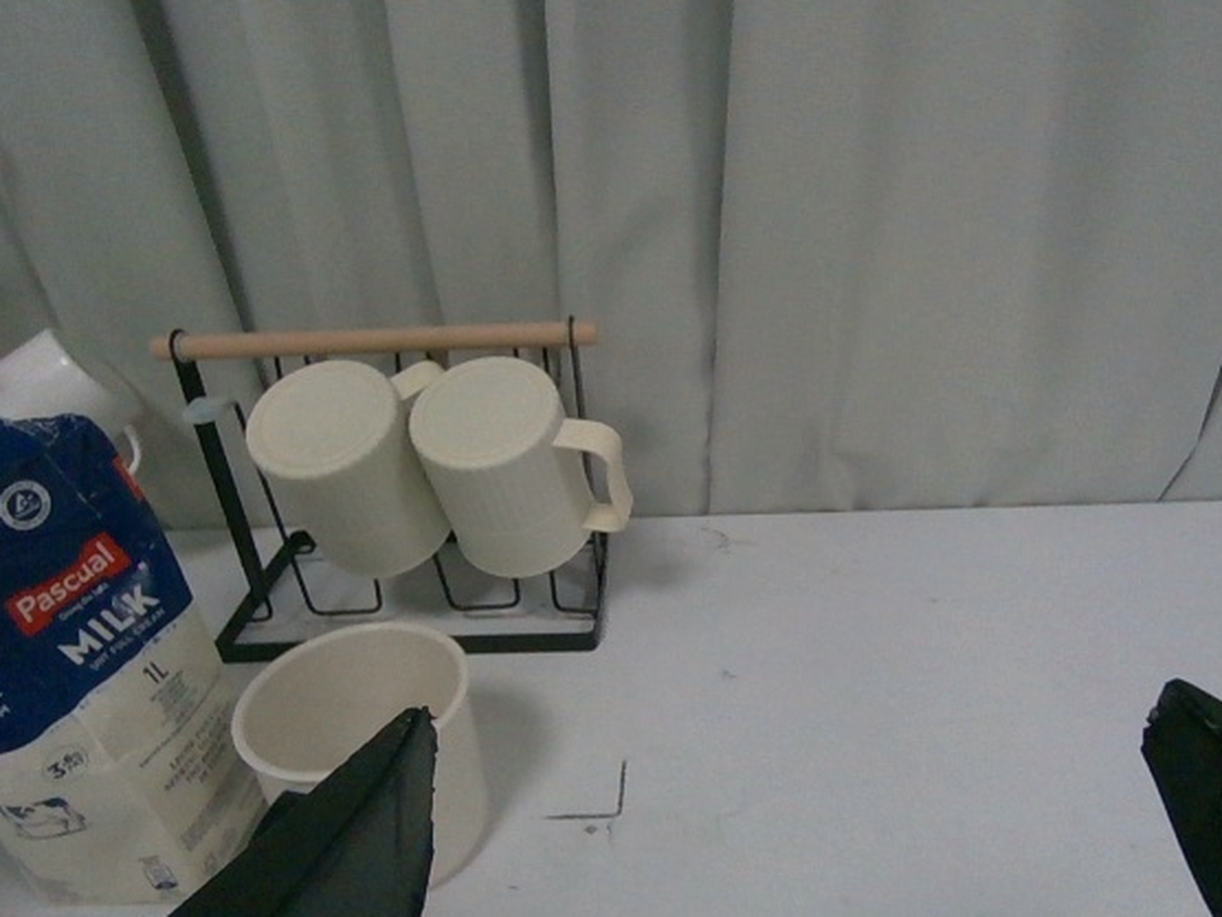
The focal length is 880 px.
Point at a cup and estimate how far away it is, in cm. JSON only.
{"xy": [495, 438], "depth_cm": 42.1}
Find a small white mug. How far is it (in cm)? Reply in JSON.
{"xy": [328, 445], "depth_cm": 42.1}
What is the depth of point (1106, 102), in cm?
47.4
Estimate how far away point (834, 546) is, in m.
0.617
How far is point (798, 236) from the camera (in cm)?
50.3
